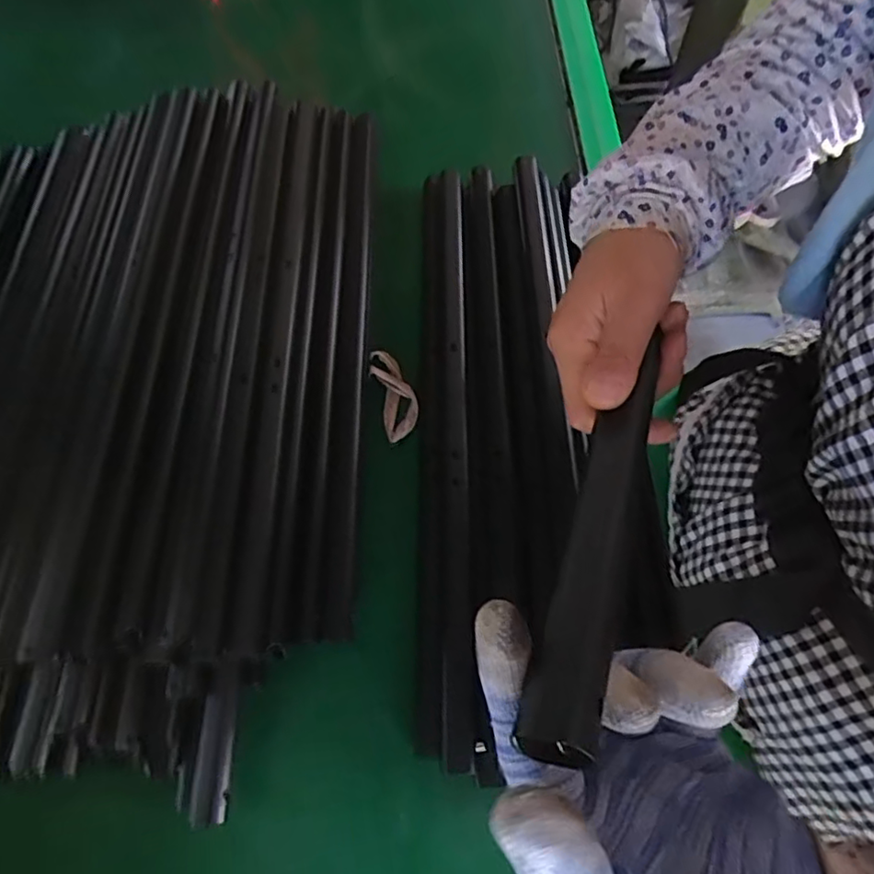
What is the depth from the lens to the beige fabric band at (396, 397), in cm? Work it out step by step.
Edge pixels: (380, 350), (404, 439)
Real span across the view ≈ 7.9 cm
Apparent span = √((404 − 380)² + (439 − 350)²) = 92 px
Focal length ≈ 600 px
Distance from the camera = focal length × real span ÷ apparent span = 600 × 7.9 ÷ 92 = 51.5 cm
